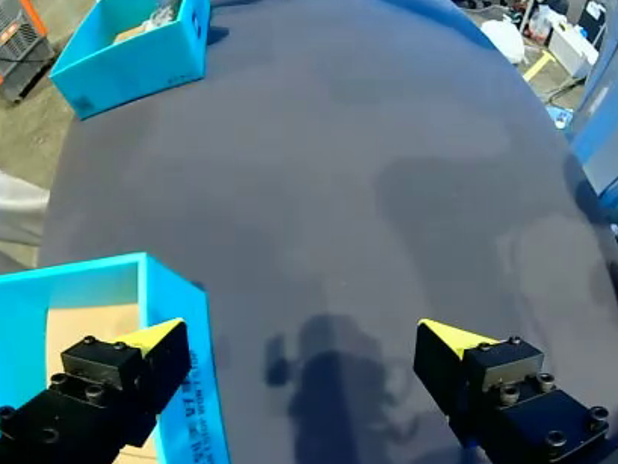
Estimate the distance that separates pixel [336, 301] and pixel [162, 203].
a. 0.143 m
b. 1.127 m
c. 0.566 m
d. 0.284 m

d

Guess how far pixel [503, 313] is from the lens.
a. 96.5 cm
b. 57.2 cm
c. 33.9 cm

c

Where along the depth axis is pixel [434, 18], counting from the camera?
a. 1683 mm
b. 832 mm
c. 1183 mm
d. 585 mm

d

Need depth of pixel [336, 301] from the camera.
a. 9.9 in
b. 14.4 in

b

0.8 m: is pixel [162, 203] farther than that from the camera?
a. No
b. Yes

a

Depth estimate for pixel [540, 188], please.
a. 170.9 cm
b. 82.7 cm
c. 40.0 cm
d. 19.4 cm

c

